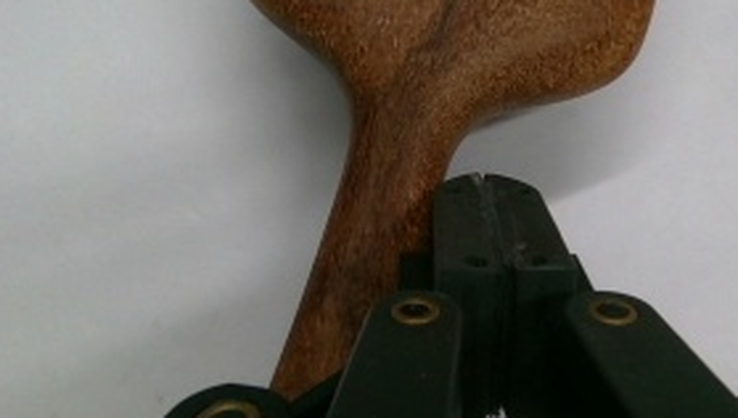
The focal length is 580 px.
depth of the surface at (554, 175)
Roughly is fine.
13 centimeters
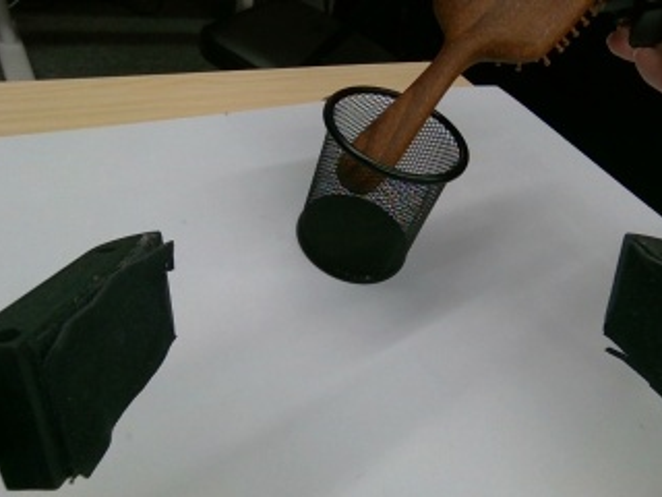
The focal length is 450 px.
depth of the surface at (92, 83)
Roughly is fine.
41 centimeters
